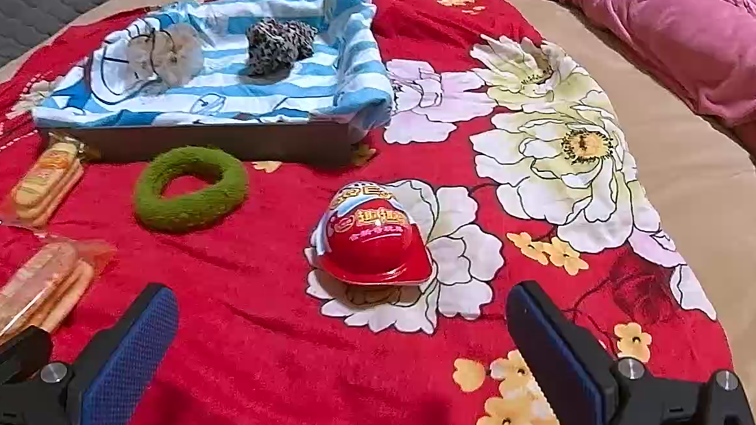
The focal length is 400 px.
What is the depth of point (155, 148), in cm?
29.0
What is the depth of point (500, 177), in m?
0.24
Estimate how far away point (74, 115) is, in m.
0.29
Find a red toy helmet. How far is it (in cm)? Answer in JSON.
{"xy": [365, 239], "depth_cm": 18.5}
